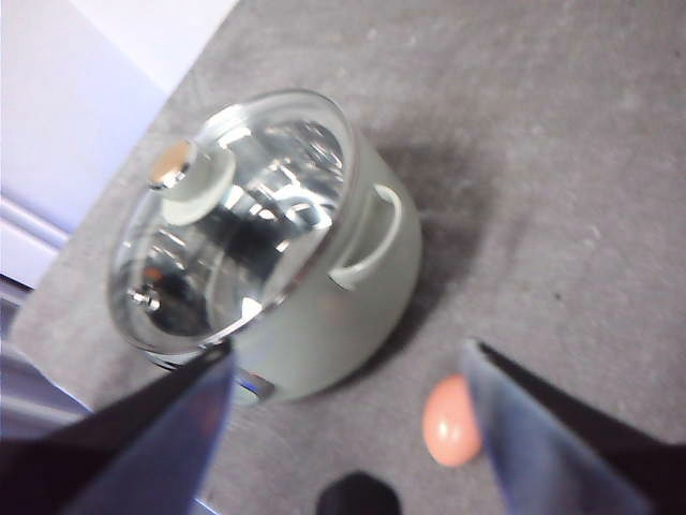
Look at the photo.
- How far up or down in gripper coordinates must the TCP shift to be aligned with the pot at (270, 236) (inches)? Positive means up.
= -3.4
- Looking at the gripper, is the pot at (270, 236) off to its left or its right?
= left
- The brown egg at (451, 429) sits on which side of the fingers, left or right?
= right
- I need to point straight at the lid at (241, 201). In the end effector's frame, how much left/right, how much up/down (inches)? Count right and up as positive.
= -4.2, -1.9
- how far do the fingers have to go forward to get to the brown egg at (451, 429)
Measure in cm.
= 13.4
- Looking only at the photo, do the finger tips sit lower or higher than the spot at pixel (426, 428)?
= higher
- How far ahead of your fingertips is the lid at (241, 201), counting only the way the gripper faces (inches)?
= 13.6
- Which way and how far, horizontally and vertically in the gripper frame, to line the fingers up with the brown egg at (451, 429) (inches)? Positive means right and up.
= 2.5, -5.7
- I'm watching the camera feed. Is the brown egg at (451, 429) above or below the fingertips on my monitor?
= below
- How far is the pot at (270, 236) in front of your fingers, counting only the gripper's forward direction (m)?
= 0.352
